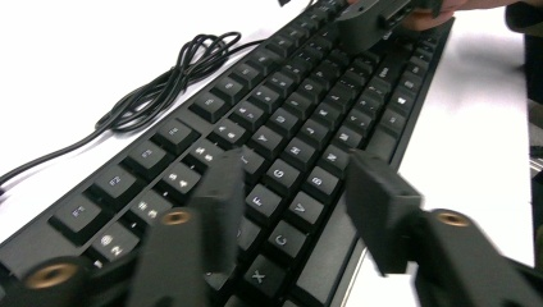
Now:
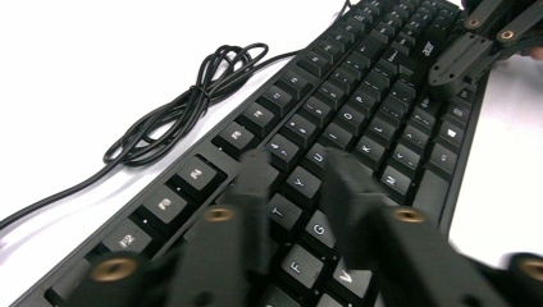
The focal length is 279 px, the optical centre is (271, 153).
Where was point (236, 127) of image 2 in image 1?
[210, 96]
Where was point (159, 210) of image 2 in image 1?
[142, 158]
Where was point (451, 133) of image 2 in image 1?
[401, 101]
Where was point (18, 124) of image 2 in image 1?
[18, 101]
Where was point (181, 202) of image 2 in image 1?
[160, 153]
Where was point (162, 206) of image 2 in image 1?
[144, 155]
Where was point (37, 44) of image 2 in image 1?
[32, 36]
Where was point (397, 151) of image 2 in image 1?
[351, 114]
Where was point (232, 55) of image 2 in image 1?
[208, 43]
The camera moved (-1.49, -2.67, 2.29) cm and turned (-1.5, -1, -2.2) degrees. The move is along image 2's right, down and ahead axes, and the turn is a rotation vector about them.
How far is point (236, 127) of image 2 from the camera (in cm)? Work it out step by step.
Match in image 1: (210, 96)
Lens distortion: small
With the camera's turn undone = (210, 96) rotated by (1.5, 1, 2.2) degrees = (217, 86)
Shift in y = 86 - 127 = -41 px
Pixels from centre = 86 - 153 = -67 px
Depth = (focal length * move down - pixels from centre * move ahead) / shift = (279 * (-2.67) - (-67) * 2.29) / (-41) = (-744.93 - (-153.43)) / (-41) = -591.5 / (-41) = 14.4 cm
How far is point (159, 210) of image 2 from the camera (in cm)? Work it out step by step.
Match in image 1: (142, 158)
Lens distortion: small
With the camera's turn undone = (142, 158) rotated by (1.5, 1, 2.2) degrees = (148, 146)
Shift in y = 146 - 210 = -64 px
Pixels from centre = 146 - 153 = -7 px
Depth = (focal length * move down - pixels from centre * move ahead) / shift = (279 * (-2.67) - (-7) * 2.29) / (-64) = (-744.93 - (-16.03)) / (-64) = -728.9 / (-64) = 11.4 cm
